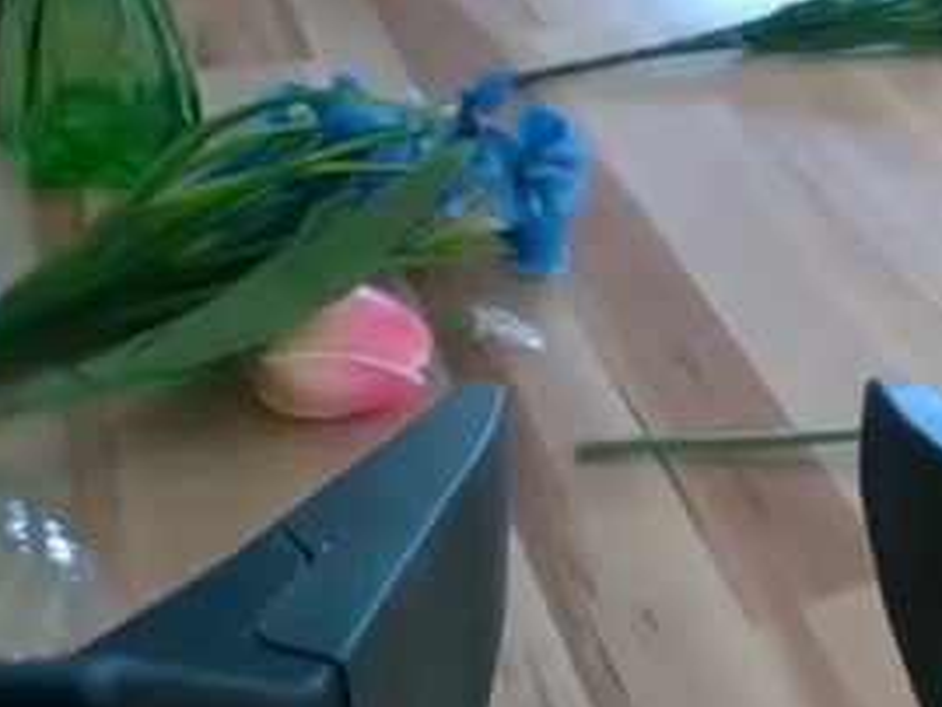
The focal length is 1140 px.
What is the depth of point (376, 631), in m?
0.062
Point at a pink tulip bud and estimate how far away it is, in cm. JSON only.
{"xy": [344, 369], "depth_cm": 28.5}
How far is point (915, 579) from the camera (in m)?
0.092
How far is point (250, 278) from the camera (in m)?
0.276
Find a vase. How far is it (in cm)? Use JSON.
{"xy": [96, 92], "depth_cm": 34.5}
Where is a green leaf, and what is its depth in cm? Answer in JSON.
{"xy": [344, 246], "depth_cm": 27.2}
